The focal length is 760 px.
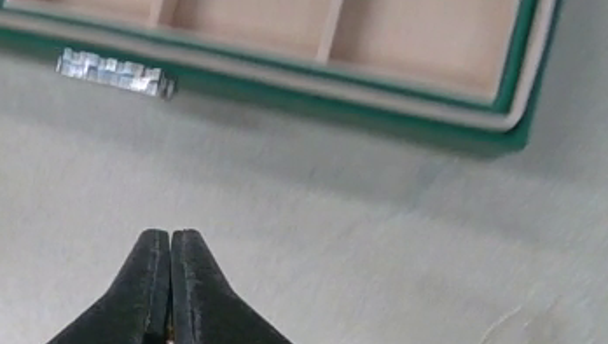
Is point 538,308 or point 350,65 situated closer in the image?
point 350,65

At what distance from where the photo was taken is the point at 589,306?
259 millimetres

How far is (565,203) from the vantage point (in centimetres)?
26.0

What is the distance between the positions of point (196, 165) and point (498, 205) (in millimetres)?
102

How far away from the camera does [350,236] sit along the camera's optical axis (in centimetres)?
26.5

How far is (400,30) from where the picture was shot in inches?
8.62

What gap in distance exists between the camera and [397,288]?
0.263 m

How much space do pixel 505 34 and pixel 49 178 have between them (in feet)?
0.542

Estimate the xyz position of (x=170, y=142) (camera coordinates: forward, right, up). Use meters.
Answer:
(0.271, -0.049, 0.011)

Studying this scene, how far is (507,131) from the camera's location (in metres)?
0.205

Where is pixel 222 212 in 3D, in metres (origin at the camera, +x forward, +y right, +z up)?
(0.268, -0.030, -0.014)

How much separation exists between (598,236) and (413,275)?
0.058 m

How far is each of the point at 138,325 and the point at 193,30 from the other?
0.148 metres

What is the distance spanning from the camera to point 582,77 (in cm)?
26.1

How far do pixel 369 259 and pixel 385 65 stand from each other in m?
0.075

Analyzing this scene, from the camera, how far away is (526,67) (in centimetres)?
20.2

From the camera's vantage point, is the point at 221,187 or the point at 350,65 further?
the point at 221,187

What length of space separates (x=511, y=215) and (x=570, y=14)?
68 mm

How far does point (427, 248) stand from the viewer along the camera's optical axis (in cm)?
26.3

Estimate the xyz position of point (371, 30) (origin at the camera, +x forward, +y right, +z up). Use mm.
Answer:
(219, 18, 40)
